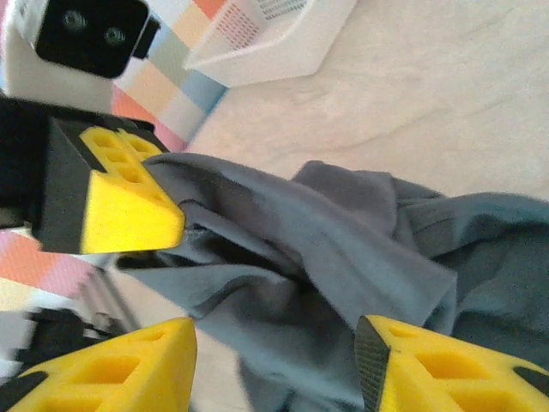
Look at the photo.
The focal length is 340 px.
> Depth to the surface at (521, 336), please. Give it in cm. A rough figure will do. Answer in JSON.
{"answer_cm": 22}
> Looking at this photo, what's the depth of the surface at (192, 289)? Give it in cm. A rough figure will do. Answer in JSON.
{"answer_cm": 15}
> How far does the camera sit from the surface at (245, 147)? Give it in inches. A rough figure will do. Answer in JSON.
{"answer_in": 24}
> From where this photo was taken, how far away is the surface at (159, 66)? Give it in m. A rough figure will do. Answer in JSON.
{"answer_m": 0.73}
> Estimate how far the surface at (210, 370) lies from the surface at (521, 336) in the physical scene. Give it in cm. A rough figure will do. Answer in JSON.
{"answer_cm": 32}
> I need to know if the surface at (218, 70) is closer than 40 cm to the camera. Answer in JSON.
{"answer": false}
